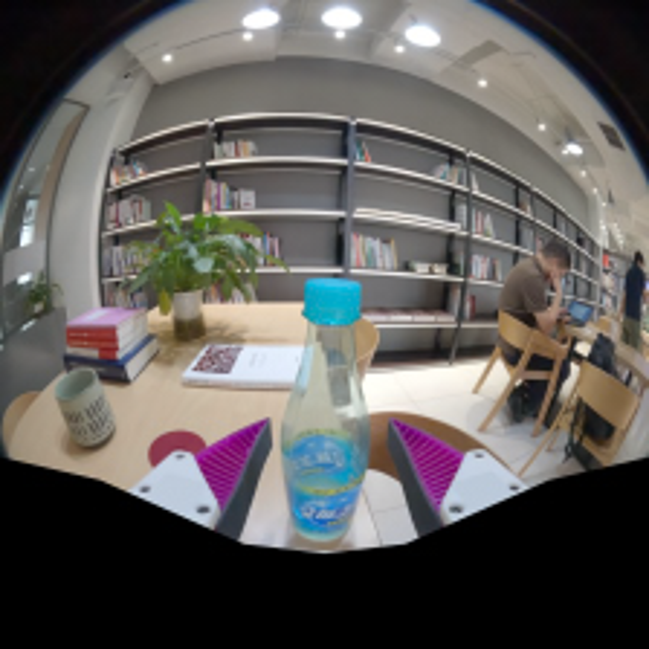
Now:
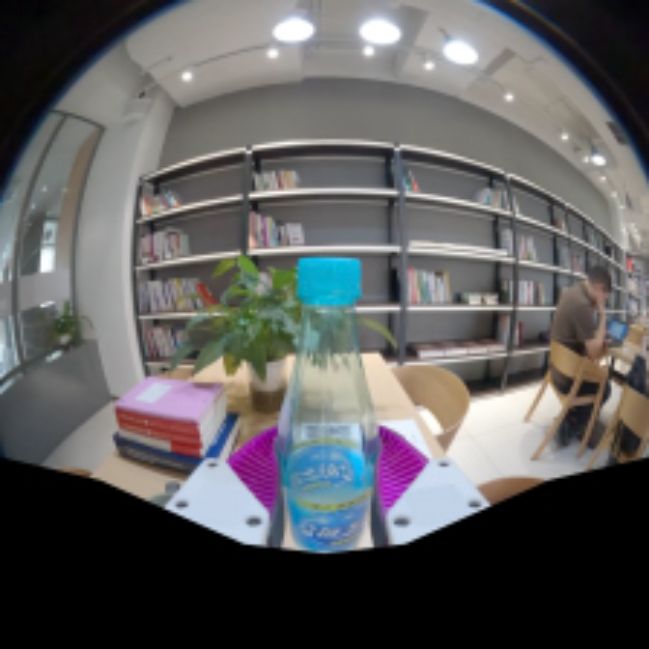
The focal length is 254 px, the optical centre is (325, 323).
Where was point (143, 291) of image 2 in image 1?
[107, 256]
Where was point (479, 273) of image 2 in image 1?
[429, 244]
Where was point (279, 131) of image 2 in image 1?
[244, 105]
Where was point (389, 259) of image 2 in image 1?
[337, 225]
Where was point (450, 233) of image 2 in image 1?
[402, 203]
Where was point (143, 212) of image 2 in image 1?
[112, 182]
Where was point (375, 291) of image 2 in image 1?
[321, 254]
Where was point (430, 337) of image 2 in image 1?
[373, 301]
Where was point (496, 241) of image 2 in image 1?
[451, 215]
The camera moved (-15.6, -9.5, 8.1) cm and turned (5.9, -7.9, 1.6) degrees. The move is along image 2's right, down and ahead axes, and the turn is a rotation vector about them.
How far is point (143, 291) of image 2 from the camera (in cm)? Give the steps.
Same point in image 1: (107, 256)
Lens distortion: too large to triangulate
Estimated depth ~ 179.7 cm
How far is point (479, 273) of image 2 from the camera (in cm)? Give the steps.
Same point in image 1: (429, 244)
Lens distortion: too large to triangulate
Estimated depth ~ 198.1 cm
